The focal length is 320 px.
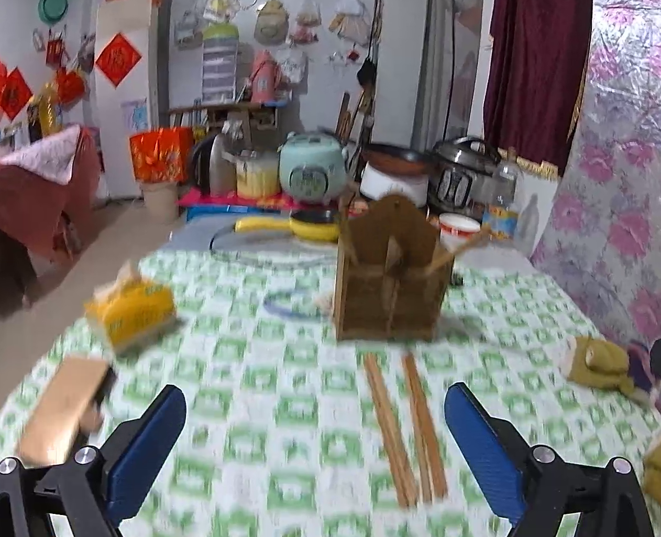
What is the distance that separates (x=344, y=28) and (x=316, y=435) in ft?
8.353

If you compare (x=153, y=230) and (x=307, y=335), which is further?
(x=153, y=230)

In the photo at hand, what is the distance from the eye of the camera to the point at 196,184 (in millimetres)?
1038

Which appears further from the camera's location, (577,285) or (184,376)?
(577,285)

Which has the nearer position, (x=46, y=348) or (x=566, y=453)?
(x=566, y=453)

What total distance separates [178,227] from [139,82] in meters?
1.190

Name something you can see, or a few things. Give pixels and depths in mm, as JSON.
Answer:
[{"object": "yellow tissue pack", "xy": [132, 313], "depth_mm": 360}, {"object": "yellow pan", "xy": [310, 226], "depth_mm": 758}, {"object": "brown wooden utensil holder", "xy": [391, 286], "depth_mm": 405}, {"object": "green-checked tablecloth", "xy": [263, 464], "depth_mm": 256}]

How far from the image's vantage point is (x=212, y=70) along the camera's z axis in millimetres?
1757

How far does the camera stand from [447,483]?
0.248 m

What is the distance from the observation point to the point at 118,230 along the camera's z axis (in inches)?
72.20

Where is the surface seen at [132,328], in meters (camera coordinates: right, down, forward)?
(-0.260, 0.075, 0.361)

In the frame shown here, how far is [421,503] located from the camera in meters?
0.228

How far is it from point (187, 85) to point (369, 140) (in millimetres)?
1507

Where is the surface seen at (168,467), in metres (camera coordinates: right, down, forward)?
(-0.153, 0.185, 0.234)

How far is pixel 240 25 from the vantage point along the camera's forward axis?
184.7 centimetres

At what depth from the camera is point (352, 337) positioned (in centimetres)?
43.6

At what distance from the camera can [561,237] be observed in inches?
28.03

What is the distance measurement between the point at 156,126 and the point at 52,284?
1.391 m
